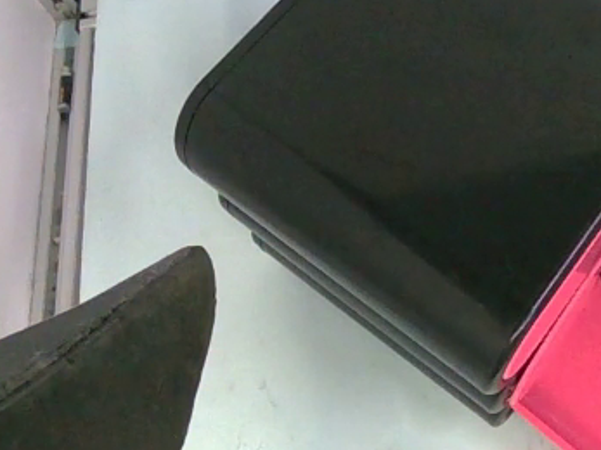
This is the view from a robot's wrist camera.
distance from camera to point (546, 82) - 12.7in
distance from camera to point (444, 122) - 12.9in
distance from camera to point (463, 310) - 11.9in
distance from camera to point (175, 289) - 5.3in
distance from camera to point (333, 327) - 19.6in
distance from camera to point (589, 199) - 11.7in
